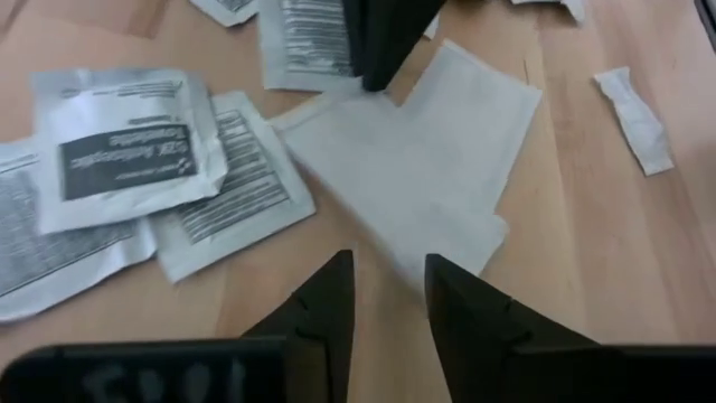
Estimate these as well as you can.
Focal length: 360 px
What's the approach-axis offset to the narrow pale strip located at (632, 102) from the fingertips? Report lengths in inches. It's 4.1 in.
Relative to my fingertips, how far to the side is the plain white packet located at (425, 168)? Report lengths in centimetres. My estimate is 1.5 cm right.
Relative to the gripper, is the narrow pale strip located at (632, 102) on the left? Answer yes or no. No.
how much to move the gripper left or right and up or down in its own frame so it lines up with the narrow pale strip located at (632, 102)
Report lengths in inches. It's 5.3 in right and 1.6 in up.
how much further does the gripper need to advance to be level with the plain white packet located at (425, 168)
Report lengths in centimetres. 4.4 cm or so.
